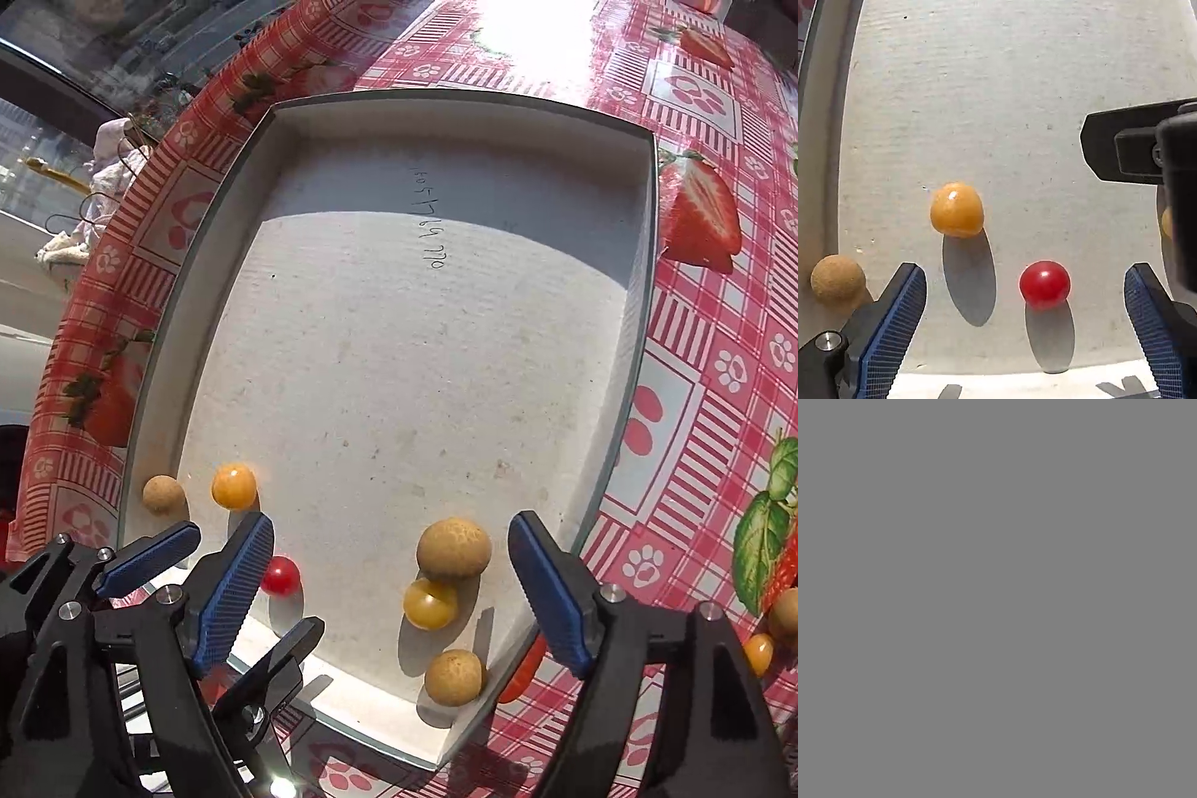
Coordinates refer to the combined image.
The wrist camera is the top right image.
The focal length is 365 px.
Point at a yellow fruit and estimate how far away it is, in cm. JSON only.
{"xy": [956, 209], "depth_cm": 13.8}
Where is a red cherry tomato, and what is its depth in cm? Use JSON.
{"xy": [1045, 284], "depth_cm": 13.7}
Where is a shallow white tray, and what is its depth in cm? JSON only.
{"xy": [815, 101], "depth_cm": 14.6}
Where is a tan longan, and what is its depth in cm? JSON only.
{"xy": [837, 280], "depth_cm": 13.1}
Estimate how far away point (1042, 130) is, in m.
0.17
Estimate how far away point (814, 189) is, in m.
0.14
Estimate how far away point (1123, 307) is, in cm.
15.3
